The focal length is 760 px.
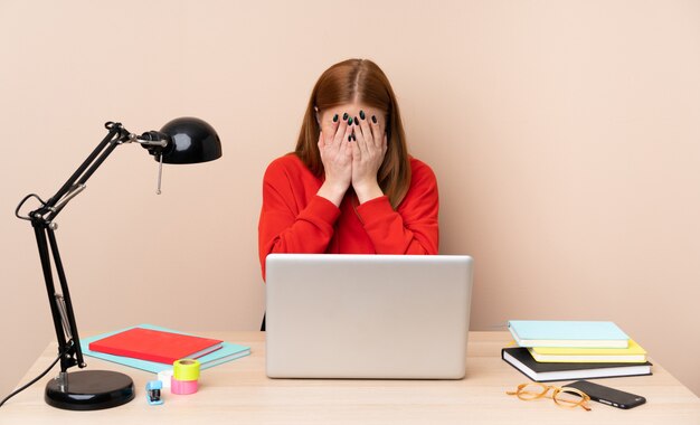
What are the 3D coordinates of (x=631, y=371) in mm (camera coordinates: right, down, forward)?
(529, 300, 1438)

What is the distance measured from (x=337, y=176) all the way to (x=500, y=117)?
2.08 feet

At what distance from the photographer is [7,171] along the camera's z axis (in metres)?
2.27

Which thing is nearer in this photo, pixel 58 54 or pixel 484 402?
pixel 484 402

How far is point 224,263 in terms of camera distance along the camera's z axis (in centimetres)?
237

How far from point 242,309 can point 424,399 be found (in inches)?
48.2

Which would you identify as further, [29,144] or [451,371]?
[29,144]

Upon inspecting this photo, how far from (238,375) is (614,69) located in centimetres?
157

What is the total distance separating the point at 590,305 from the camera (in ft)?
8.03

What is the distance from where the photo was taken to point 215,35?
2273 mm

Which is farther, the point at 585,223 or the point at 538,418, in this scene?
the point at 585,223

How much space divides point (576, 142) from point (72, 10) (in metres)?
1.57

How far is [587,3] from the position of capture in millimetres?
2324

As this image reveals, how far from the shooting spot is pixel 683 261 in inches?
95.4

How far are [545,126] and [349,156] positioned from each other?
705 mm

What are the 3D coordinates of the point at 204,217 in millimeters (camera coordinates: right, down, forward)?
(-446, 15, 2336)

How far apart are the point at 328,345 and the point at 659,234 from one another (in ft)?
4.90

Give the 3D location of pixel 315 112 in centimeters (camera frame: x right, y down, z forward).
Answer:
(-10, -28, 213)

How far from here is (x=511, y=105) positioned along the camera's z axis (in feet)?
7.72

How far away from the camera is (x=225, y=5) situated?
2.27 metres

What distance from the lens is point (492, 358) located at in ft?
5.00
